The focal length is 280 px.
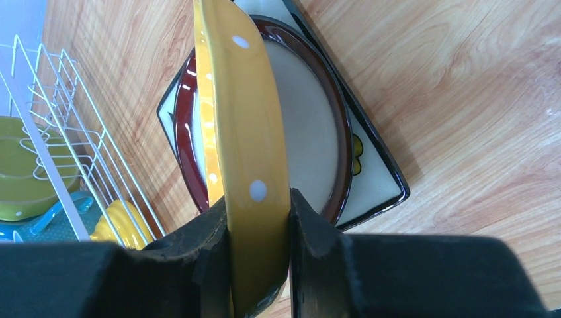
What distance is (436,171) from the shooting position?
19.1 cm

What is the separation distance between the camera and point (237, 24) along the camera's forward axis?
0.106m

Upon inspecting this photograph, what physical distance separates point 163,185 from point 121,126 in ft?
0.413

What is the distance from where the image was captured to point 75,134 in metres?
0.548

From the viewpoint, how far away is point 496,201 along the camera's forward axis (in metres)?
0.175

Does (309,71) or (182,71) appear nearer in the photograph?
(309,71)

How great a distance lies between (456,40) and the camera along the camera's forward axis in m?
0.172

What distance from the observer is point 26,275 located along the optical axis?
31 mm

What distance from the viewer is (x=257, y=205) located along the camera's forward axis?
0.097m

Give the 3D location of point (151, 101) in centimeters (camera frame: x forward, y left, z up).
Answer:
(37.6, 16.7, 7.4)

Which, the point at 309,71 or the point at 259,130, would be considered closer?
the point at 259,130

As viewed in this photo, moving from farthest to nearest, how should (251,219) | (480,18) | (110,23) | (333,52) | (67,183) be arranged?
(67,183) > (110,23) > (333,52) > (480,18) > (251,219)

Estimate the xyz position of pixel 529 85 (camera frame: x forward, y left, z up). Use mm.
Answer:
(156, -140, 40)

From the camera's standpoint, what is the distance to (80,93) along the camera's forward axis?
1.654 ft

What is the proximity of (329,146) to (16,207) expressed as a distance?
0.467 meters

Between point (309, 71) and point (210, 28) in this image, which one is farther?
point (309, 71)

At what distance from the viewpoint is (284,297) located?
0.299m

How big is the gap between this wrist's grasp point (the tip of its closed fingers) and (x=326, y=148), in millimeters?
66

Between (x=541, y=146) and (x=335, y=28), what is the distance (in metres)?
0.149

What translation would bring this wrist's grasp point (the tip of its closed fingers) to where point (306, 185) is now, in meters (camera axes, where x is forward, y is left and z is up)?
(0.058, -0.027, -0.003)

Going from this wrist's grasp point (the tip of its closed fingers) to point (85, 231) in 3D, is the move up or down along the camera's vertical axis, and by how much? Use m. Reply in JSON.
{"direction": "down", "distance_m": 0.063}

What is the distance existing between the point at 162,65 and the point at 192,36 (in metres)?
0.067

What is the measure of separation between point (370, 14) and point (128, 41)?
33.0 centimetres

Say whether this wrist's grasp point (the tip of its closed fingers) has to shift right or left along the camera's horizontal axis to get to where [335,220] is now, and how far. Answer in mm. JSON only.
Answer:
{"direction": "right", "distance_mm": 45}

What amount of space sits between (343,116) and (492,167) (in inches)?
3.80

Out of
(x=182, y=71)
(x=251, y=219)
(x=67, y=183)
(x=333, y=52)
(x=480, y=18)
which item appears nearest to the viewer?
(x=251, y=219)

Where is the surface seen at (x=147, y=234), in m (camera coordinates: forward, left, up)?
(0.390, 0.179, -0.106)
